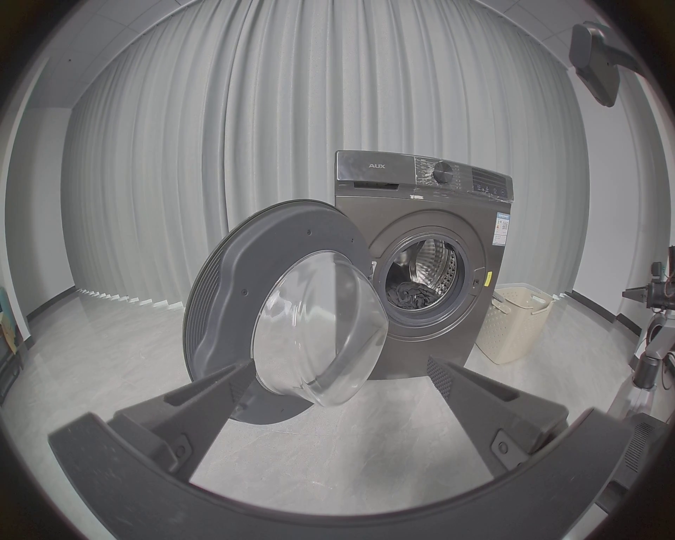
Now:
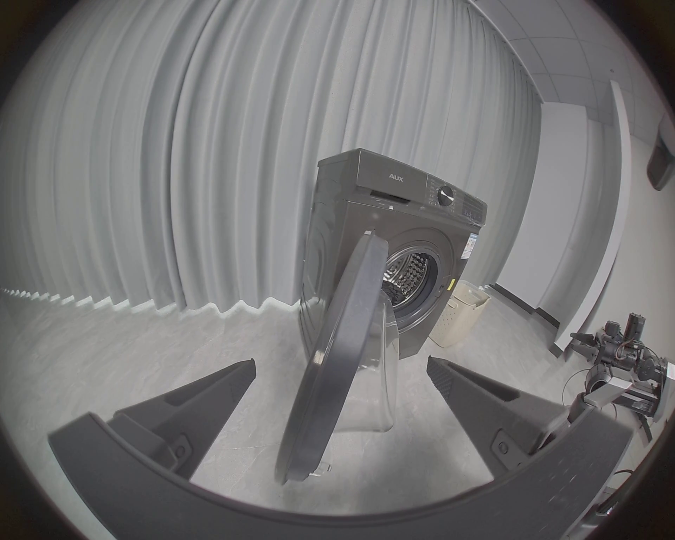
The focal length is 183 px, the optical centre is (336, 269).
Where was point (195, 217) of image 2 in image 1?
hidden
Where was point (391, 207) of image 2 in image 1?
[380, 194]
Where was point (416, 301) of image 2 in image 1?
[448, 302]
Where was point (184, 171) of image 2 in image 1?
[236, 200]
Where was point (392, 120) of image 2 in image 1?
[406, 124]
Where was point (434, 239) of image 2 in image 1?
[447, 223]
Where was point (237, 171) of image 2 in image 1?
[278, 196]
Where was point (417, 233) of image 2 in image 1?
[421, 218]
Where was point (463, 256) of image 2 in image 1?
[495, 242]
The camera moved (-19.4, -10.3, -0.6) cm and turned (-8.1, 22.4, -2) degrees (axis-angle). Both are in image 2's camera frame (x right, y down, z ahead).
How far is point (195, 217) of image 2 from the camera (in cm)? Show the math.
Same point in image 1: hidden, so can't triangulate
Estimated depth: about 72.2 cm
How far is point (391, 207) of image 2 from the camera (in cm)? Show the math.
Same point in image 1: (380, 194)
Lens distortion: small
With the camera's turn undone = (380, 194) rotated by (8.1, -22.4, 2) degrees = (311, 164)
Shift in x = 311 - 391 = -80 px
Pixels from centre = 311 - 336 = -25 px
Depth = (focal length * move right - pixels from centre * move ahead) / shift = (183 * (-19.4) - (-25) * (-0.6)) / (-80) = (-3550.2 - 15) / (-80) = -3565.2 / (-80) = 44.6 cm
